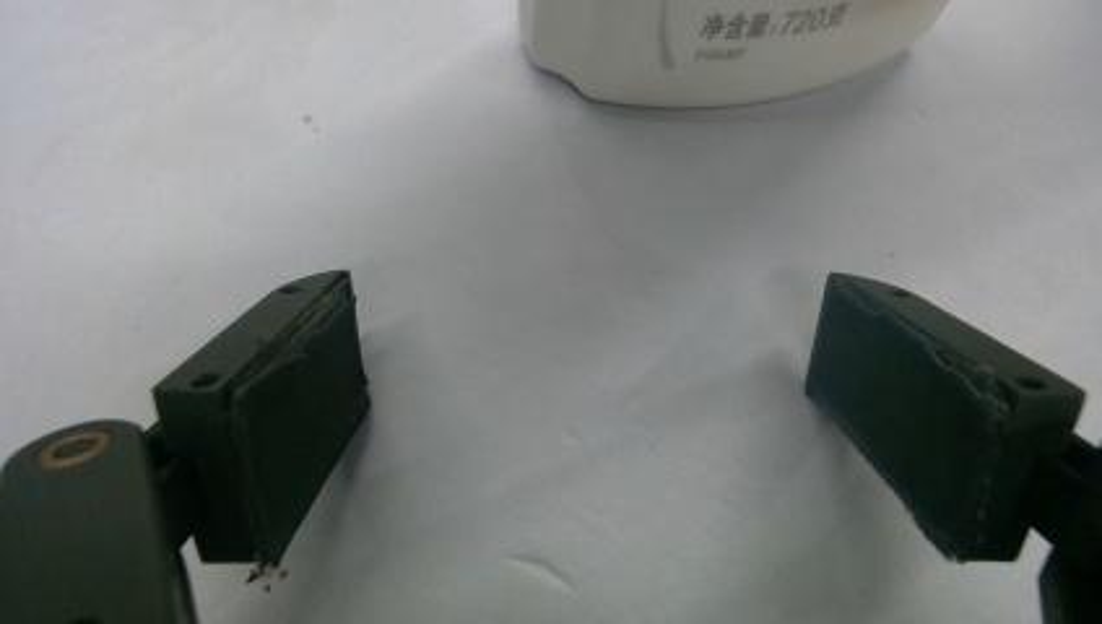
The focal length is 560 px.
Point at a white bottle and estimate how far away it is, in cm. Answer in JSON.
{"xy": [648, 53], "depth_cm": 11.2}
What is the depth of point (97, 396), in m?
0.098
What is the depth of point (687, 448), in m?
0.096
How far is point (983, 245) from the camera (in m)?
0.114
